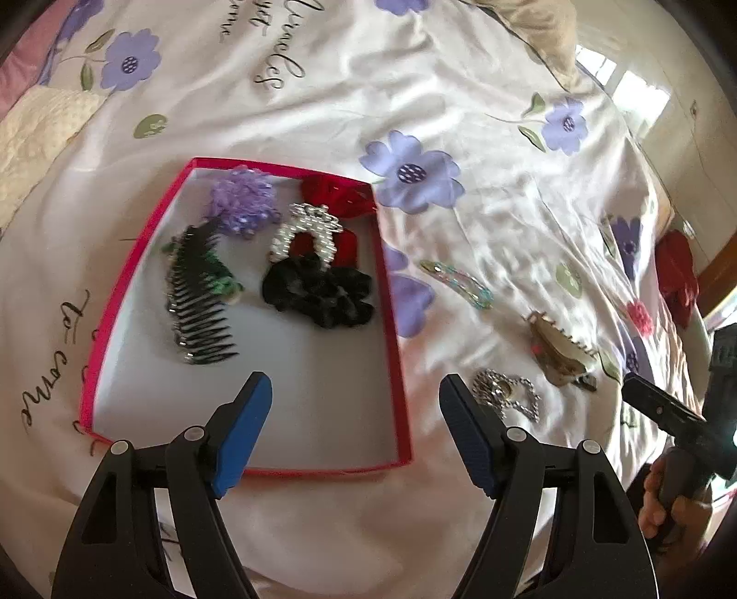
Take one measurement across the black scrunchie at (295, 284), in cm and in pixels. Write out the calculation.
True size ~ 8.6 cm
Edge pixels: (268, 271), (373, 310)
Apparent size = sqrt((373 - 268)**2 + (310 - 271)**2) = 112 px
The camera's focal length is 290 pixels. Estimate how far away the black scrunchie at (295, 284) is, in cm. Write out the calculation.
Depth = focal length * true size / apparent size = 290 * 8.6 / 112 = 22.3 cm
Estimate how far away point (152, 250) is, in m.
0.198
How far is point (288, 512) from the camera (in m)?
0.124
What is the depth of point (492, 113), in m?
0.431
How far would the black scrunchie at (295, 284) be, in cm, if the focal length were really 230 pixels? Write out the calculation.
Depth = focal length * true size / apparent size = 230 * 8.6 / 112 = 17.7 cm
